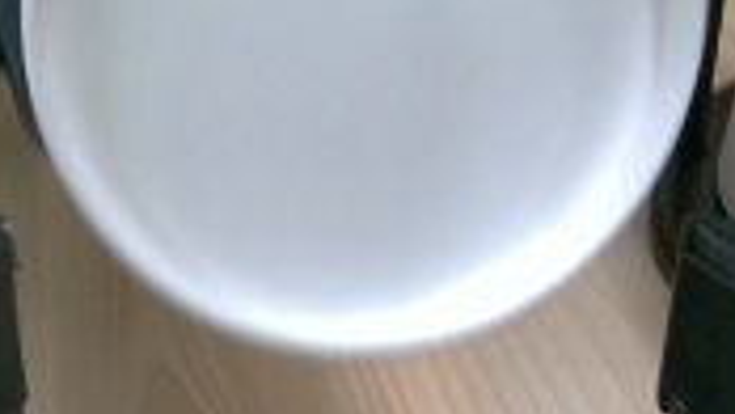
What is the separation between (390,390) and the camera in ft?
0.816

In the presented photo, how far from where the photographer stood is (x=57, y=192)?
0.310 m

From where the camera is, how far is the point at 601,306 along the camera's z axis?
0.260m

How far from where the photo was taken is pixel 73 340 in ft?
0.882

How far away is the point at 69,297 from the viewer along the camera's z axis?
0.916 ft

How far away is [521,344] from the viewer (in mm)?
255

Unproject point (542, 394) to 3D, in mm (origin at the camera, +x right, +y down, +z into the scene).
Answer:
(45, 49, 245)

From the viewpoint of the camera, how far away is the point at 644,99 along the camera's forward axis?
13.7 cm

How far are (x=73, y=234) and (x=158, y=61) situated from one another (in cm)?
19.3

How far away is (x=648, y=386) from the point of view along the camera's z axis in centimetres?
24.3

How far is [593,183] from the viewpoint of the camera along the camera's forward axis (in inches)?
5.38

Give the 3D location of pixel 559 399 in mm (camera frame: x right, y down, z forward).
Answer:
(49, 50, 244)

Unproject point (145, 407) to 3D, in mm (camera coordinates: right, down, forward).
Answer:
(-62, 56, 252)
